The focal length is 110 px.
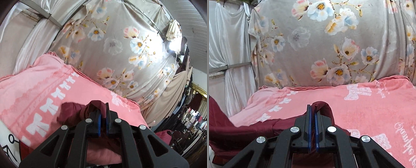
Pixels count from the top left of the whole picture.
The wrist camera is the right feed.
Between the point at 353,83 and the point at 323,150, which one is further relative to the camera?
the point at 353,83

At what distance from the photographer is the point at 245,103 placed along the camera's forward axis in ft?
3.158

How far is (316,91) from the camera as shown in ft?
3.338

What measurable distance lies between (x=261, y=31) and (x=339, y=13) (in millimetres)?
794

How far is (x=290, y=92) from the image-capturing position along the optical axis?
1111 millimetres

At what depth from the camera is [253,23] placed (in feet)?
3.007

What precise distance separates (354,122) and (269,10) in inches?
47.14

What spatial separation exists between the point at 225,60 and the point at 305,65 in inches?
30.18

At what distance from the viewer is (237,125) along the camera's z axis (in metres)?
0.608

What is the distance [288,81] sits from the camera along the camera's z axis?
1.142m

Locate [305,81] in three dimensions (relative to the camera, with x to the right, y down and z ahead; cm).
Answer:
(-6.9, -2.4, 107.8)

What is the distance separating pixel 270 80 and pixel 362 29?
1072 mm

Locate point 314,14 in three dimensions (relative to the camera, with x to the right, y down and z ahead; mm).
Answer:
(15, -588, 779)

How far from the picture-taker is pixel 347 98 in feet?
2.570

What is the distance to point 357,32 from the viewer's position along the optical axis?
77.7cm

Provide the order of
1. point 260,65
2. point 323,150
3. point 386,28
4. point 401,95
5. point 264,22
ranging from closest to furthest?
point 323,150 < point 401,95 < point 386,28 < point 264,22 < point 260,65

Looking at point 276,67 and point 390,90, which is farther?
point 276,67
